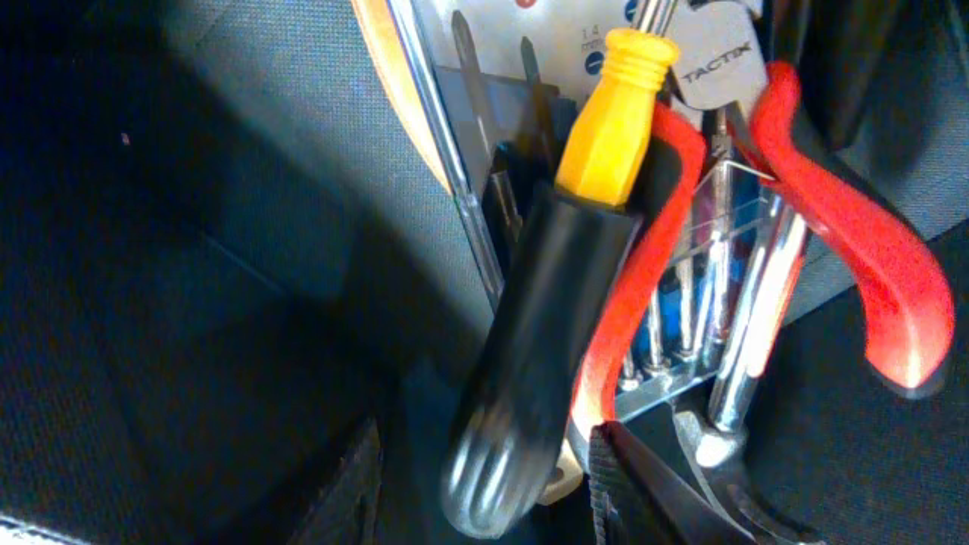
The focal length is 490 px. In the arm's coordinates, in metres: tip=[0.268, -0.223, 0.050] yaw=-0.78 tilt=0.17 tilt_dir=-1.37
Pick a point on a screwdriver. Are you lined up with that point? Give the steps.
Screwdriver: at (580, 226)
Spot straight below the gripper: (483, 447)
Offset right in the image ~ 0.014 m
Offset up in the image ~ 0.047 m
Image right, in the arm's axes = (cos(yaw), sin(yaw)) = (cos(-0.78), sin(-0.78)) = (0.711, -0.703)
Image up, in the arm's axes = (-sin(yaw), cos(yaw)) = (0.703, 0.711)
Move = offset right * image right + offset up * image up = 0.014 * (0.711, -0.703) + 0.047 * (0.703, 0.711) = (0.043, 0.024) m
Goal = tip + move = (0.268, -0.223) + (0.043, 0.024) = (0.311, -0.199) m
Length of the move = sqrt(0.043**2 + 0.024**2) = 0.049 m
Lined up (within 0.02 m)? 0.049 >= 0.02, so no
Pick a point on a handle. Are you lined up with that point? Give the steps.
Handle: at (872, 239)
Spot straight below the gripper: (483, 447)
Offset right in the image ~ 0.067 m
Offset up in the image ~ 0.041 m
Image right, in the arm's axes = (cos(yaw), sin(yaw)) = (cos(-0.78), sin(-0.78)) = (0.711, -0.703)
Image up, in the arm's axes = (-sin(yaw), cos(yaw)) = (0.703, 0.711)
Move = offset right * image right + offset up * image up = 0.067 * (0.711, -0.703) + 0.041 * (0.703, 0.711) = (0.076, -0.018) m
Goal = tip + move = (0.268, -0.223) + (0.076, -0.018) = (0.344, -0.241) m
Length of the move = sqrt(0.076**2 + (-0.018)**2) = 0.078 m
Lined up (within 0.02 m)? 0.078 >= 0.02, so no
